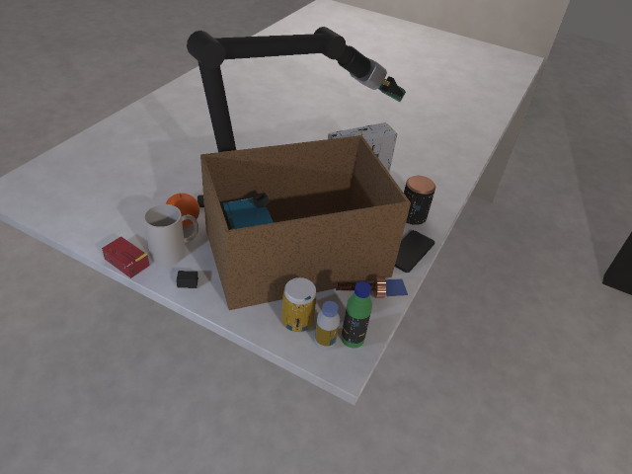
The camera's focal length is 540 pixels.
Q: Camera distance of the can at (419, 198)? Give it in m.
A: That's 1.33 m.
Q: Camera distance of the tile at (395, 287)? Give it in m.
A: That's 1.22 m.
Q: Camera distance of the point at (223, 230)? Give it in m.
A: That's 1.01 m.
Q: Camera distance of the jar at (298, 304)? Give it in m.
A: That's 1.05 m.
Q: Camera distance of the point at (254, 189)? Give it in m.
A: That's 1.27 m.
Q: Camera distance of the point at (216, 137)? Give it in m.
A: That's 1.20 m.
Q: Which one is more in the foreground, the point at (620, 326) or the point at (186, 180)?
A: The point at (186, 180) is the nearer one.
